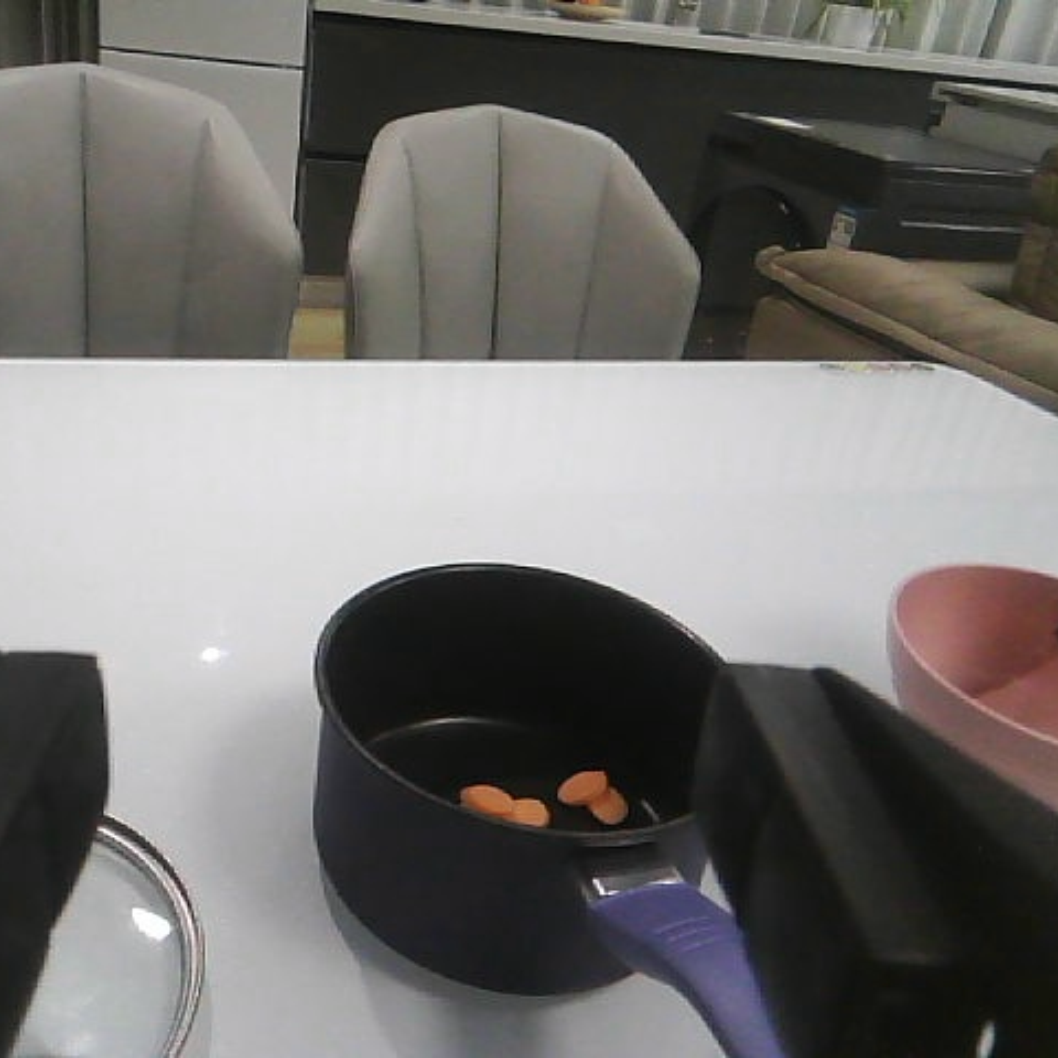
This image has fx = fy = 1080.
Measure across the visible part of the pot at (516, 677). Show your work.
Actual span ≈ 17.6 cm
Edges: (488, 565), (556, 992)
Apparent span = √((556 − 488)² + (992 − 565)²) = 432 px
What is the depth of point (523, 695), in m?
0.512
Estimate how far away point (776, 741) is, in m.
0.091
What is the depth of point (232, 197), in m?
1.296
